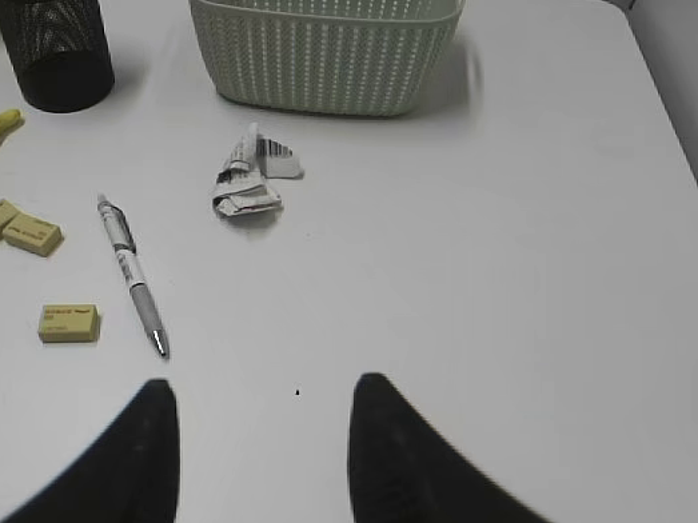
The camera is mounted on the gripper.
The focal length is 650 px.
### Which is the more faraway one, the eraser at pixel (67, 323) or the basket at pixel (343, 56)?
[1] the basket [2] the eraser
1

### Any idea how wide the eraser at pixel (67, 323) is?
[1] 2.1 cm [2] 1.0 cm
1

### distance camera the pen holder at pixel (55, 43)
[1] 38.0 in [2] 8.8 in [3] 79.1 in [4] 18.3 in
4

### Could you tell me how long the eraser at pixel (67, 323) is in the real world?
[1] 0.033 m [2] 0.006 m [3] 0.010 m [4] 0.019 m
1

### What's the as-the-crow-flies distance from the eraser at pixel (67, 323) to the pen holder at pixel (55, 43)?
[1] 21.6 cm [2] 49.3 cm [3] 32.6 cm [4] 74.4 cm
1

